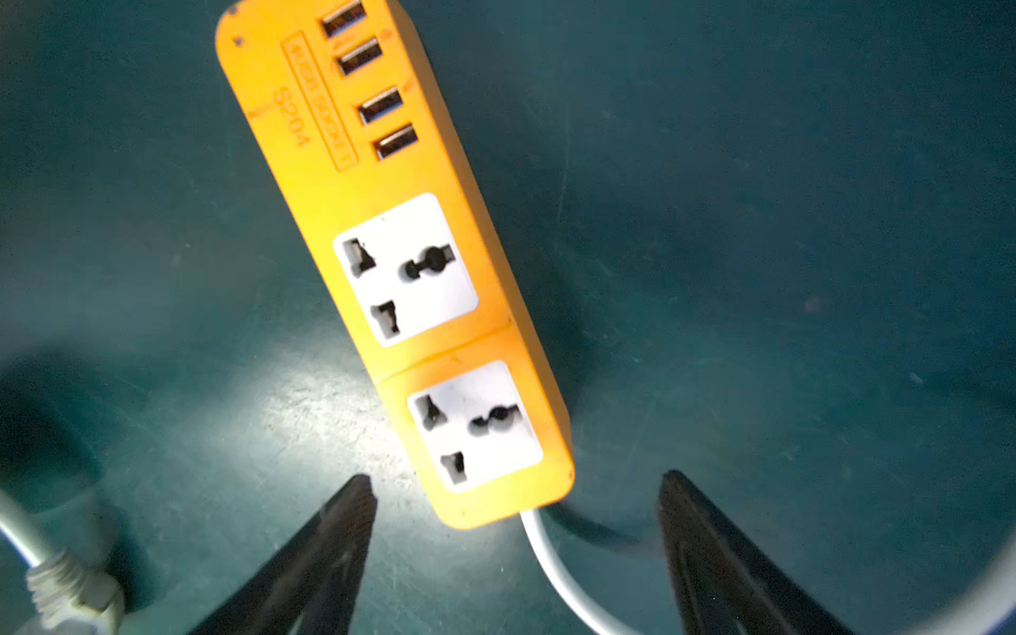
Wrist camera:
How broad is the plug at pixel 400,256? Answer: 3.4 cm.
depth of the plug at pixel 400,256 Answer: 10.4 cm.
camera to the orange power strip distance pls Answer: 9.3 cm.
